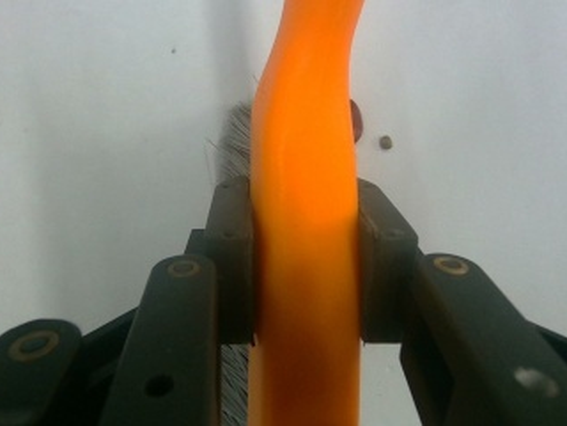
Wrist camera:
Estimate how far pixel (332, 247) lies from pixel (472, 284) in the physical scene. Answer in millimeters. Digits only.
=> 27
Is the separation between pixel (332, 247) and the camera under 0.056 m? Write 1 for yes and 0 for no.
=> 0
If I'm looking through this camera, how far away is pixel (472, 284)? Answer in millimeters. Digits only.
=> 70
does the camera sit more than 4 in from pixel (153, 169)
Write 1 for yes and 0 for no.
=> 1
